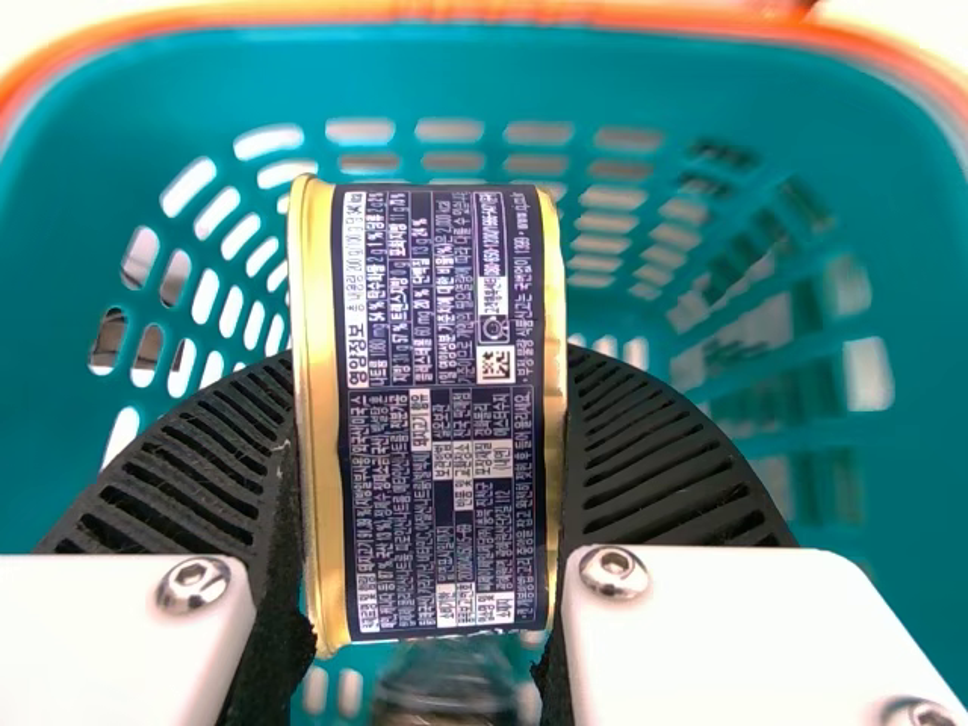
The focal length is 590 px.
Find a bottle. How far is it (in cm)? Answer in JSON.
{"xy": [443, 687], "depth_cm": 24.3}
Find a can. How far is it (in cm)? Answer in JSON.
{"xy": [440, 394], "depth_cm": 10.6}
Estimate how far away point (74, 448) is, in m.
0.173
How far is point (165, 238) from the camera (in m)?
0.210
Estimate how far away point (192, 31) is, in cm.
17.7
